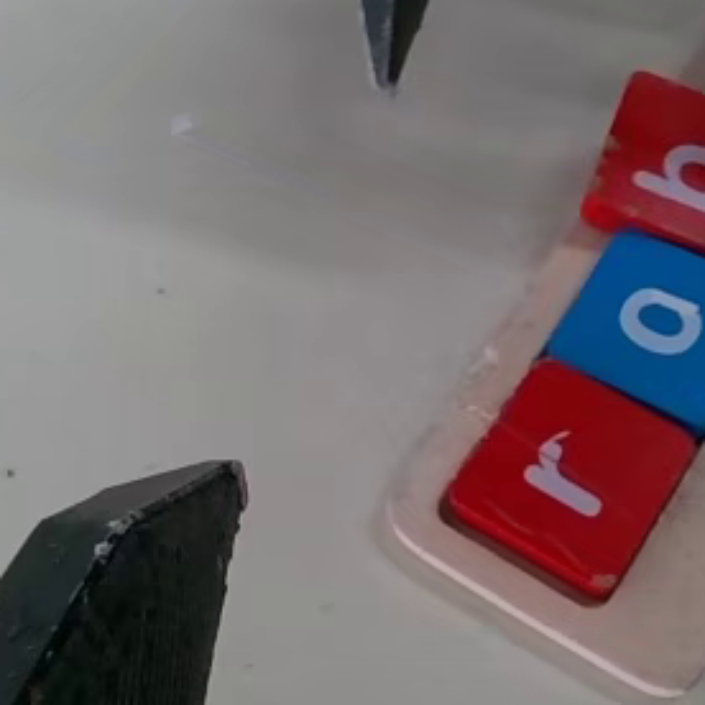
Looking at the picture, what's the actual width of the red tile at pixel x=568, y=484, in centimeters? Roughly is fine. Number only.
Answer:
3
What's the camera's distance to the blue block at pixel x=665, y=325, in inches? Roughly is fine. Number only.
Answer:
7
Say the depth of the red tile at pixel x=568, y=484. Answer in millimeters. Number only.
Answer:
165
